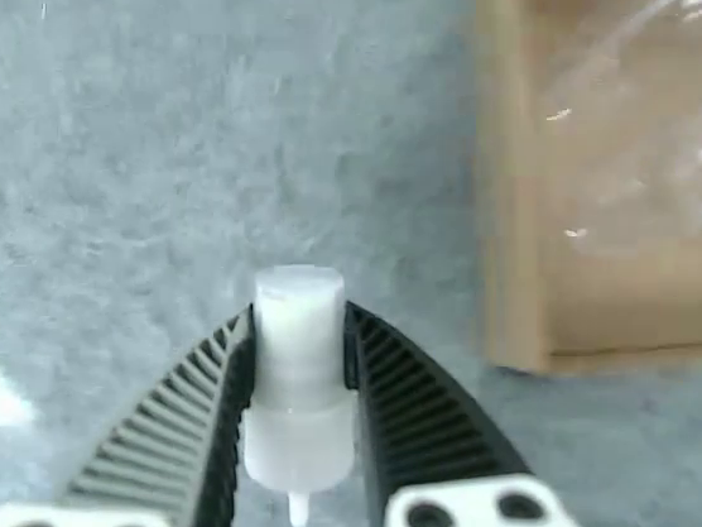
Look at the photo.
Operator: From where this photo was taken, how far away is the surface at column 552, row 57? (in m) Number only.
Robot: 0.237
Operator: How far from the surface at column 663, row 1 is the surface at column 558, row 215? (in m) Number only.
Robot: 0.100
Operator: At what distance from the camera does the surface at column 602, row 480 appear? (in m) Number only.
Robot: 0.224
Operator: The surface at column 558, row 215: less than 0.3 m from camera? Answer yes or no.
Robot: Yes.
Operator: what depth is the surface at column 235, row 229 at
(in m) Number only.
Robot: 0.230
